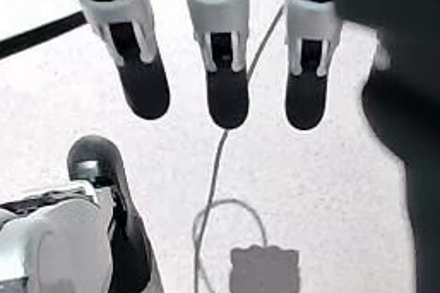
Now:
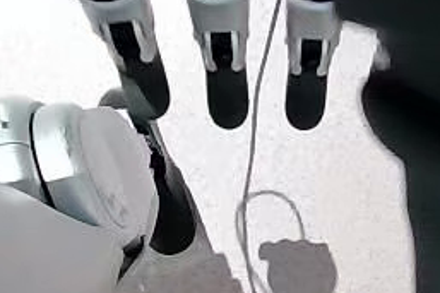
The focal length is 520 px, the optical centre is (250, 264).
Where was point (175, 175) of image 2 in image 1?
[135, 223]
